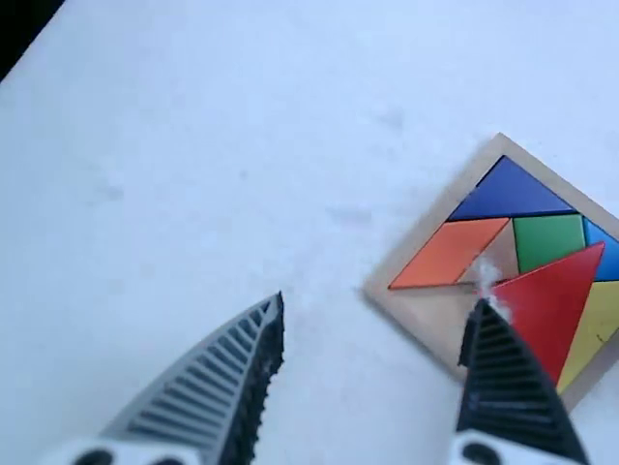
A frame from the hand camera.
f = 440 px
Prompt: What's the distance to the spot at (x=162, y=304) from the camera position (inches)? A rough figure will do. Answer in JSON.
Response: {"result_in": 11}

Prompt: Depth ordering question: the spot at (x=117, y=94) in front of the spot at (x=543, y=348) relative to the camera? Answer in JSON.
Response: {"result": false}

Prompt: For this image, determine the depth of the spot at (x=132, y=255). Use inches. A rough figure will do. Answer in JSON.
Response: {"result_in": 11}

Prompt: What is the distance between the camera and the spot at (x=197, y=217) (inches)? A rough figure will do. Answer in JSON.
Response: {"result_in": 11}

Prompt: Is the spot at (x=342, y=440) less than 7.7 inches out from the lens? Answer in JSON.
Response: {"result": false}

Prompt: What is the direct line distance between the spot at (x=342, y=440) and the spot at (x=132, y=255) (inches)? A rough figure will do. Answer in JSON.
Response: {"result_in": 7}

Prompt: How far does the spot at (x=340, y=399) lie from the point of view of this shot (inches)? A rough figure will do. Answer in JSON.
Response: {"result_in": 10}

